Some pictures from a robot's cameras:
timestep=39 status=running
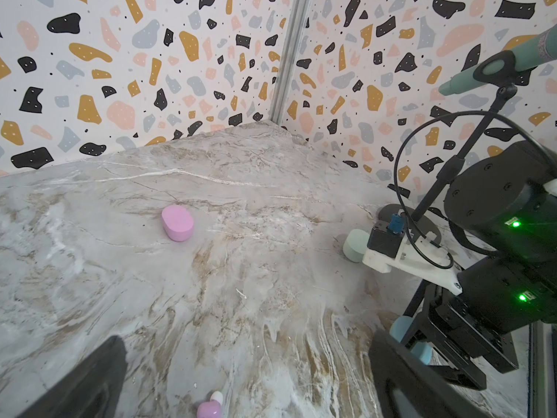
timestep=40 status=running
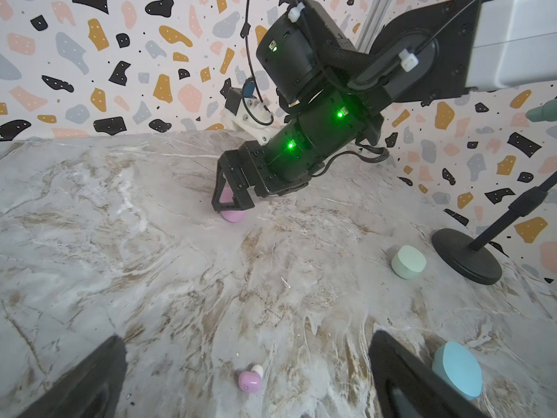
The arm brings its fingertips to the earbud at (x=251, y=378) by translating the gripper 6mm right, 150mm down and 80mm forward.
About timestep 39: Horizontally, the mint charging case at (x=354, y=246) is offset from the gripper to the right.
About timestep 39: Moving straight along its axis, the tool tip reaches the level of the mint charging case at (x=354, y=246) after 268mm.
